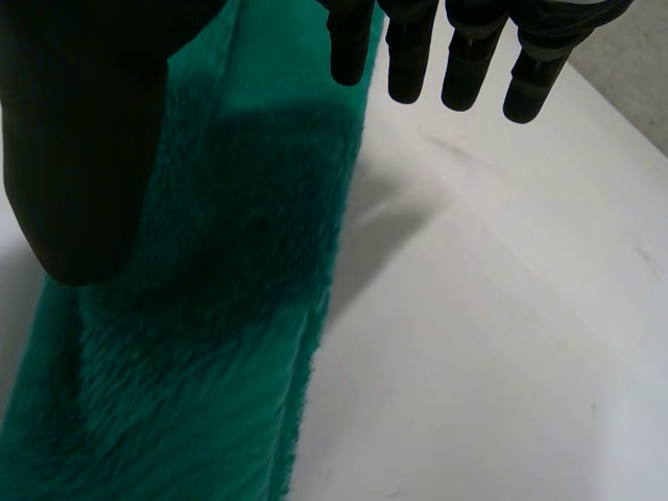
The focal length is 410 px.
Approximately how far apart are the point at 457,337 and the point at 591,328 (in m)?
0.12

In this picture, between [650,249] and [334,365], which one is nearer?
[334,365]

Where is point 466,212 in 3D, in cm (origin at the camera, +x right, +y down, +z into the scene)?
(8.3, -2.1, 25.0)

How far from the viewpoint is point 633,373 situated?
0.25 meters

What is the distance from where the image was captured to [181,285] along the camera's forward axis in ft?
0.46

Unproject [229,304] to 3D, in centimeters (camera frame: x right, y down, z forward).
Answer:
(-3.4, 1.9, 14.0)

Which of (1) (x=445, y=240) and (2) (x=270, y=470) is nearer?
(2) (x=270, y=470)

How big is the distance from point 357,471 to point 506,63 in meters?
0.47

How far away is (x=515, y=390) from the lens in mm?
189

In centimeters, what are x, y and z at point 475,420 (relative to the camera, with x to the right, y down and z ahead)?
(6.0, 7.2, 16.9)

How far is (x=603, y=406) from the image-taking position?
21.5 cm

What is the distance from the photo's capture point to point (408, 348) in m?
0.17

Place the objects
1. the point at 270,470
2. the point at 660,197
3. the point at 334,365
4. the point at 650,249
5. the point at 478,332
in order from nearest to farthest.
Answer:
the point at 270,470 → the point at 334,365 → the point at 478,332 → the point at 650,249 → the point at 660,197

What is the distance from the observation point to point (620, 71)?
608mm

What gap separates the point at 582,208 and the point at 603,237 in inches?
1.15

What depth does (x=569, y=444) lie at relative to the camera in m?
0.19

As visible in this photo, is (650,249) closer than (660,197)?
Yes

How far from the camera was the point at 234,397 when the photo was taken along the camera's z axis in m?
0.13

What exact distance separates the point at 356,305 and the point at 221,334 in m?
0.06

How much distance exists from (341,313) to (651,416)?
20.1 cm

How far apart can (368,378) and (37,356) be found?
0.11 metres

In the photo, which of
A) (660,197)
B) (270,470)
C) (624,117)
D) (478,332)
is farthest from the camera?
(624,117)

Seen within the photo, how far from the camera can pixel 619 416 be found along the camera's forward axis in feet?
0.71
